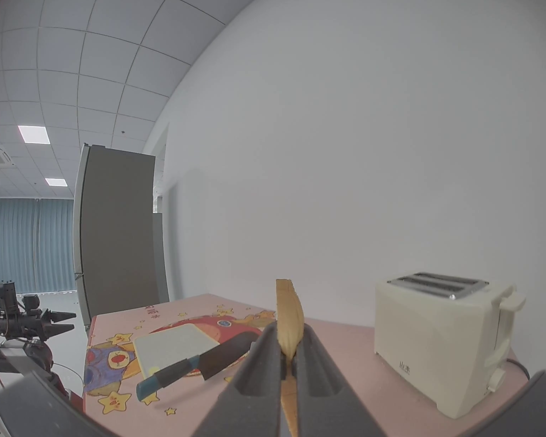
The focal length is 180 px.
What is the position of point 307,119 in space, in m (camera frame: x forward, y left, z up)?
(0.517, -0.101, 0.301)

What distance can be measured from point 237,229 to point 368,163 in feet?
1.708

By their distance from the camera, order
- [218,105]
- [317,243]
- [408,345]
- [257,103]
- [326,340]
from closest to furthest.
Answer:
[408,345] → [326,340] → [317,243] → [257,103] → [218,105]

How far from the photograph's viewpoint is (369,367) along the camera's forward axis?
231 mm

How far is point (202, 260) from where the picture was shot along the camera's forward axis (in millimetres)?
923

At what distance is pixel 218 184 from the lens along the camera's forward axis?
837 millimetres

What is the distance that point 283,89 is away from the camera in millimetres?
591

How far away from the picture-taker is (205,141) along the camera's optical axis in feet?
3.163

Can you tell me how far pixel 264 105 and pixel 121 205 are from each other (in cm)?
100.9

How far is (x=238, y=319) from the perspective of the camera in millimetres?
544

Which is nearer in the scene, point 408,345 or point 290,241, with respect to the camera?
point 408,345

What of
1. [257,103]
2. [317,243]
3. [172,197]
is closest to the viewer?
[317,243]

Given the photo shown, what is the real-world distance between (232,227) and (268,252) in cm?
22.0

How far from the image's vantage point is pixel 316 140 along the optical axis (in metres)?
0.495

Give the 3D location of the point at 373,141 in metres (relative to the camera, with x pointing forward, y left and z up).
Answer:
(0.385, -0.235, 0.187)

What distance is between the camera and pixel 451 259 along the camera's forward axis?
259 mm

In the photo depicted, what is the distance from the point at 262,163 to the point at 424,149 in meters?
0.490

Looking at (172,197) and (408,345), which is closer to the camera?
(408,345)

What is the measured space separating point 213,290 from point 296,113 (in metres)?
0.838

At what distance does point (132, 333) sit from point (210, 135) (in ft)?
3.078

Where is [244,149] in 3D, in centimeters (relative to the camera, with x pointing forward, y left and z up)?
(71.8, 11.5, 27.4)

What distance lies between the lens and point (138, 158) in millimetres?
1070
